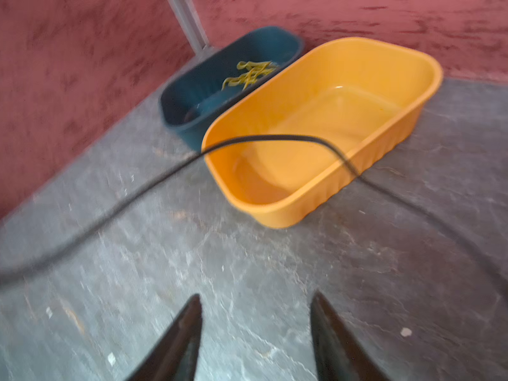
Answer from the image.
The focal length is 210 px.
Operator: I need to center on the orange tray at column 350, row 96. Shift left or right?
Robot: right
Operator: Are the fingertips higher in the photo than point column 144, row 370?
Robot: yes
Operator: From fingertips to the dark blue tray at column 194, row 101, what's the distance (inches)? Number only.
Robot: 16.2
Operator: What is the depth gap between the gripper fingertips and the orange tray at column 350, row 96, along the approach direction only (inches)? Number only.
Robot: 10.3
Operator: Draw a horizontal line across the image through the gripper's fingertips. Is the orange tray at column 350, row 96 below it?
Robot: no
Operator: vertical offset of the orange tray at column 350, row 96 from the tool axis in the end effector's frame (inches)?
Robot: up: 2.2
